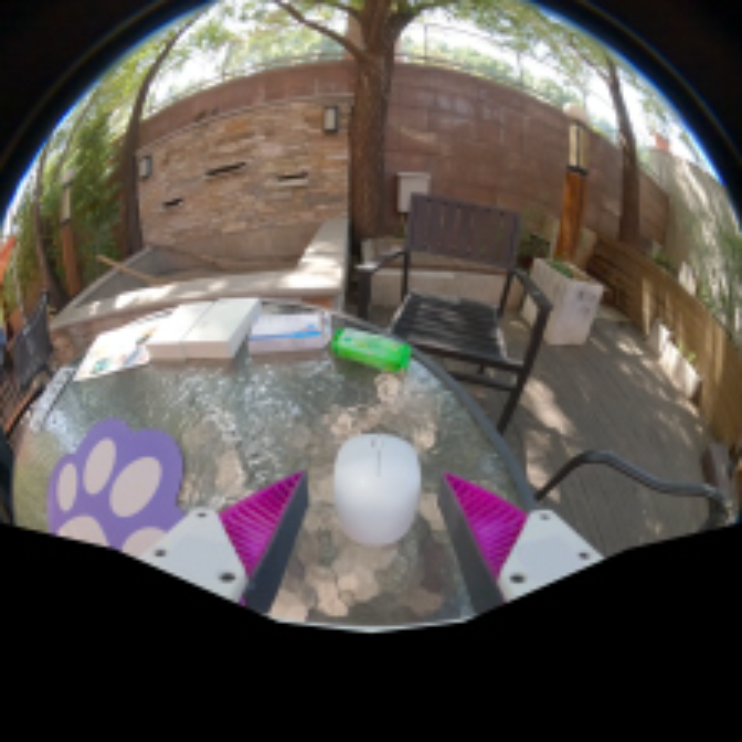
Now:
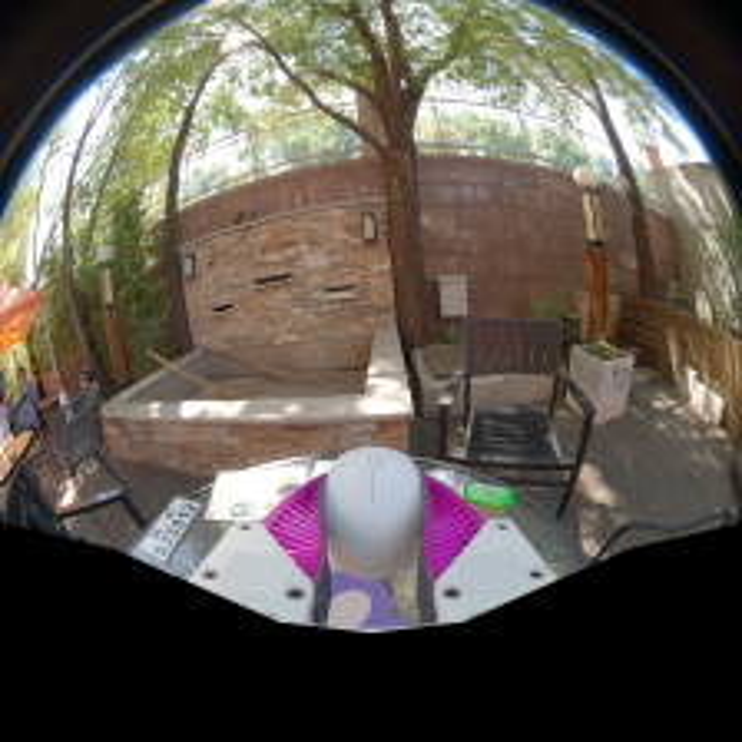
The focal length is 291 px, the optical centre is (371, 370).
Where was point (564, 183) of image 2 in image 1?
[553, 116]
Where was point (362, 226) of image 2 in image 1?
[324, 118]
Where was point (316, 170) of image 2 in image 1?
[285, 71]
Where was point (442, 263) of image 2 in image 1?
[405, 160]
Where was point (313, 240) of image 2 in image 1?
[270, 130]
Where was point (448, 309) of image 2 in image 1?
[406, 204]
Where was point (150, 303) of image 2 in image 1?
[104, 209]
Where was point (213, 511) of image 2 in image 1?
[80, 372]
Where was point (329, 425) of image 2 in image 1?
hidden
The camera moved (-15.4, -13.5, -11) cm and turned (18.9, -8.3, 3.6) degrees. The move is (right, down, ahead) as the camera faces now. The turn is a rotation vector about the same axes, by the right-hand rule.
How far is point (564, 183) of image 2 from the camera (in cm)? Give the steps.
Same point in image 1: (553, 116)
Lens distortion: too large to triangulate
Estimated depth ≈ 258.3 cm
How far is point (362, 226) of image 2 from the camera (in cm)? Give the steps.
Same point in image 1: (324, 118)
Lens distortion: too large to triangulate
Estimated depth ≈ 275.9 cm
